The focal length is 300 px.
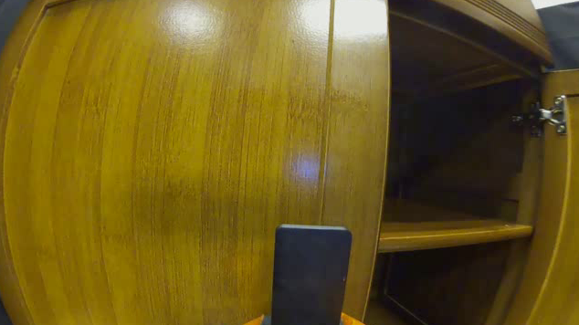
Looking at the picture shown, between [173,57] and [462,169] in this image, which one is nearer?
[173,57]

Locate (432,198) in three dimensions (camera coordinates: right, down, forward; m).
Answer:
(0.245, 0.066, 0.454)

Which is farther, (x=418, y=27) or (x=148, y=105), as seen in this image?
(x=418, y=27)

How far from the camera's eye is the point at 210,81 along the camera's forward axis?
0.489ft

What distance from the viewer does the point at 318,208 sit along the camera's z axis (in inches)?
5.84

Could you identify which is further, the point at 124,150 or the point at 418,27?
the point at 418,27

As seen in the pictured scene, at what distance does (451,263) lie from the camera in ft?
1.281

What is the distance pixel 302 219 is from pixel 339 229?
0.042 meters

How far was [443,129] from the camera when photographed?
17.49 inches

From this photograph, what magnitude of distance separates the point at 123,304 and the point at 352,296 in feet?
0.478

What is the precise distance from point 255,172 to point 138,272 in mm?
101

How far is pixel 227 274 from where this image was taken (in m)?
0.155

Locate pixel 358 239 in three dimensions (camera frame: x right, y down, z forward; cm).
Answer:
(3.5, 4.4, 14.0)

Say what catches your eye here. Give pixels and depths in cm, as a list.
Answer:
- dark upright handle (310, 285): 11.0 cm

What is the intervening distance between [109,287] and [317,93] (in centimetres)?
18.5

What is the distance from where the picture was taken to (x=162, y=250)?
5.97 inches

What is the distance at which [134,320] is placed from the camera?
148 millimetres

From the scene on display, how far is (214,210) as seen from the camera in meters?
0.154
